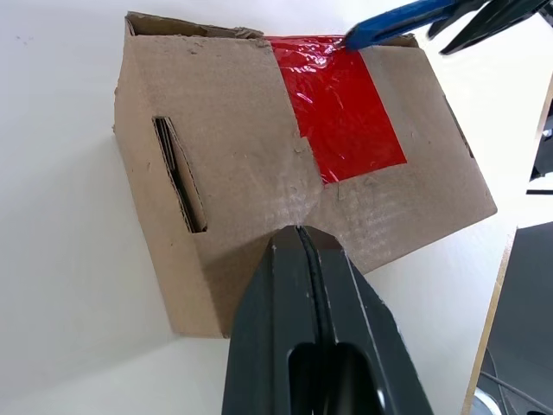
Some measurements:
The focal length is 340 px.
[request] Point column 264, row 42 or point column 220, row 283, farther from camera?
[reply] Between point column 264, row 42 and point column 220, row 283, the greater distance from the camera belongs to point column 264, row 42.
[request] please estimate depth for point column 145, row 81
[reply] Point column 145, row 81 appears at a camera distance of 9.4 cm.
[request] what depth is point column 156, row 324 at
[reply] In this image, the depth of point column 156, row 324 is roughly 12.9 cm.
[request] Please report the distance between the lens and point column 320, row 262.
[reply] Seen from the camera, point column 320, row 262 lies at a depth of 7.1 cm.
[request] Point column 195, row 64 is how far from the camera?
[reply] The distance from the camera to point column 195, row 64 comes out to 10.3 cm.
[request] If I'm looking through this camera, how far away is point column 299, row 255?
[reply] From the viewpoint of this photo, point column 299, row 255 is 7.5 cm away.
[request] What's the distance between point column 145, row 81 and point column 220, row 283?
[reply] Straight-line distance, point column 145, row 81 to point column 220, row 283: 5.9 cm.
